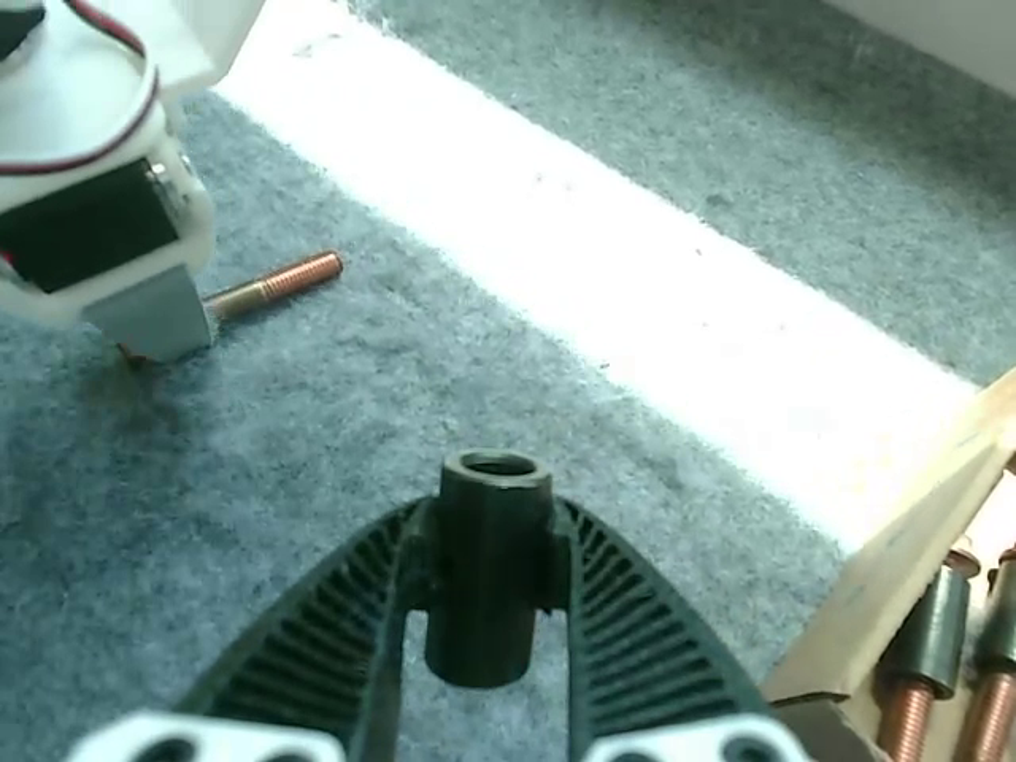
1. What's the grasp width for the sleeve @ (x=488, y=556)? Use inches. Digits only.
0.8
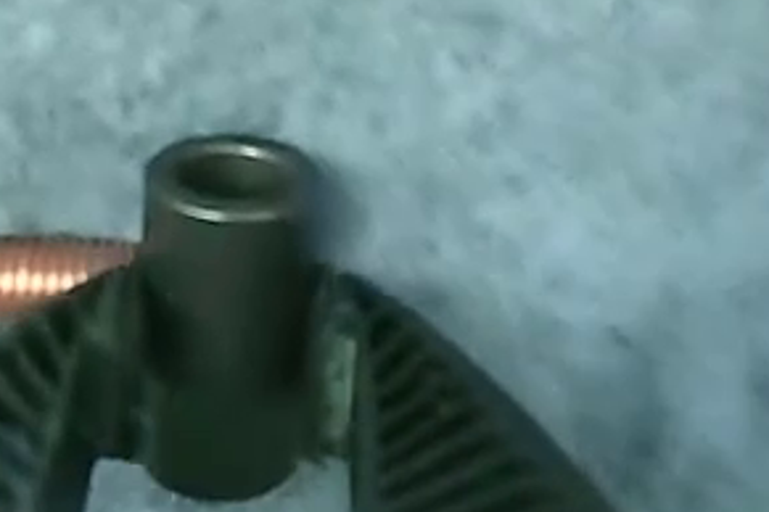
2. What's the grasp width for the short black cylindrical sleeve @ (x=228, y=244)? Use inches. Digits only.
0.7
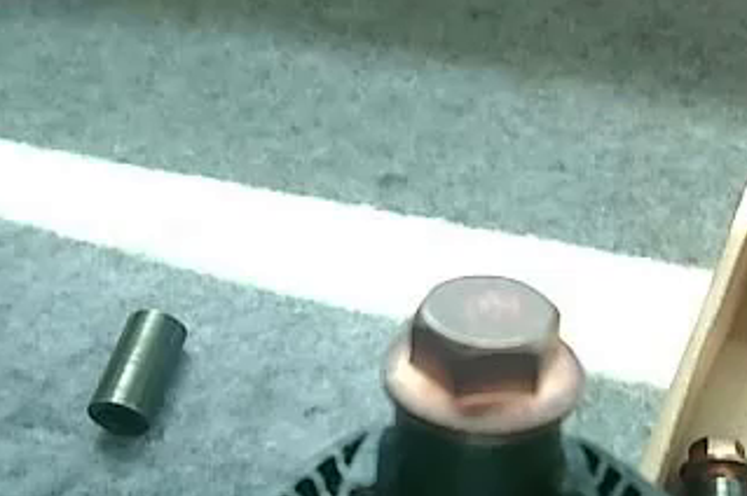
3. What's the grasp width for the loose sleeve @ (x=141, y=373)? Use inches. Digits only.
0.7
